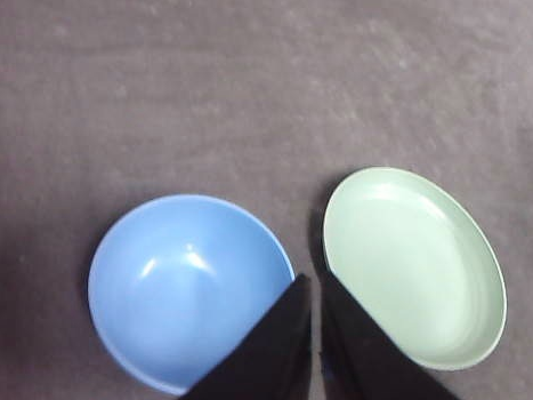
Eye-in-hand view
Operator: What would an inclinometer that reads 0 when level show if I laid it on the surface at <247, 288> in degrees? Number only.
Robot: 45
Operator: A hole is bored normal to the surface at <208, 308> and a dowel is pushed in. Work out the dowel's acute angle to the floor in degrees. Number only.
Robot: 79
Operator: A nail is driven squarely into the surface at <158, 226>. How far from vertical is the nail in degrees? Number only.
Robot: 65
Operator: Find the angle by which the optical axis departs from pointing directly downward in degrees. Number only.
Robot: 39
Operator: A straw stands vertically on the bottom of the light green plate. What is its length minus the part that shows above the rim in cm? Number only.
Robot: 1.8
